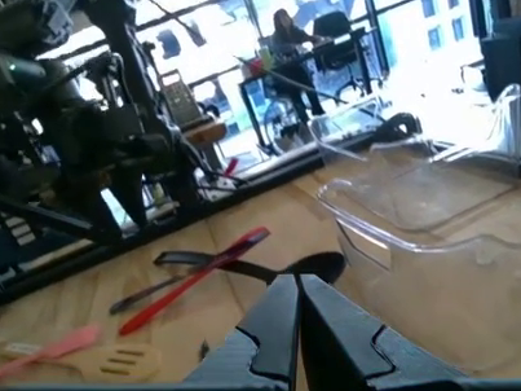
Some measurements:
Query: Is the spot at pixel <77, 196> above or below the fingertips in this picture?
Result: In the picture, the spot at pixel <77, 196> is above the fingertips.
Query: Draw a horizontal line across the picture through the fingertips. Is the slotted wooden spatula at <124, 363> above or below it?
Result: The slotted wooden spatula at <124, 363> appears below the fingertips in the picture.
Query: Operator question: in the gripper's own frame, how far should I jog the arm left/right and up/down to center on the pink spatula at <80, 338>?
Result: The alignment correction needed for the pink spatula at <80, 338> in the end effector's frame is 22.3 cm to the left and 23.5 cm down.
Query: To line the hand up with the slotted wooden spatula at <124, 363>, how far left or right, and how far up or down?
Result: The offset is 15.1 cm to the left and 21.9 cm down.
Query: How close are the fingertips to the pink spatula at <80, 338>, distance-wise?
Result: I estimate 44.7 cm.
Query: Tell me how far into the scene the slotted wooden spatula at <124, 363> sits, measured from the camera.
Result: That's 41.6 cm.
